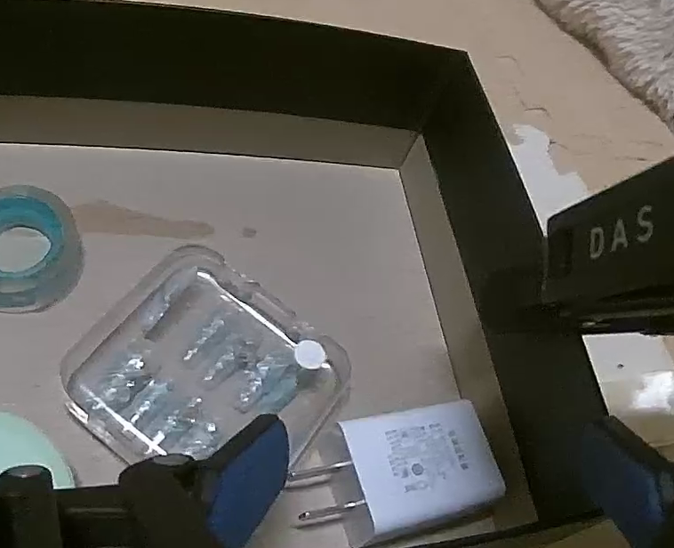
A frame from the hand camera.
<question>Where along the depth axis is pixel (405, 269), counting from the camera? I need it in centimetres. No need to be exact. Format: JSON</question>
<answer>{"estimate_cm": 26}</answer>
<question>Pixel (174, 347) and pixel (118, 531): which of them is farther from the lens? Format: JSON</question>
<answer>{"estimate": "pixel (174, 347)"}</answer>
<question>What's the as-the-crow-flies distance from pixel (118, 531) to pixel (405, 269)? I need it in centimetres. No need to be exact. Format: JSON</question>
<answer>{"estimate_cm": 18}</answer>
<question>Roughly how far is pixel (539, 34) from pixel (529, 115) in the actual scene? I need it in centimetres. No need to be exact. Format: JSON</question>
<answer>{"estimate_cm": 10}</answer>
<question>Estimate the camera's range to pixel (529, 115). I need it in centimetres. No need to be exact. Format: JSON</question>
<answer>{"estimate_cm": 35}</answer>
<question>How distant is pixel (7, 206) from pixel (174, 347)? I need it in centimetres. No need to be exact. Format: JSON</question>
<answer>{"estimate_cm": 8}</answer>
<question>From where this photo was taken, how far away is pixel (7, 206)? I need it in centimetres. No need to be exact. Format: JSON</question>
<answer>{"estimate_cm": 21}</answer>
<question>depth check: pixel (501, 447) beyond pixel (539, 34)? Format: JSON</question>
<answer>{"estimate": false}</answer>
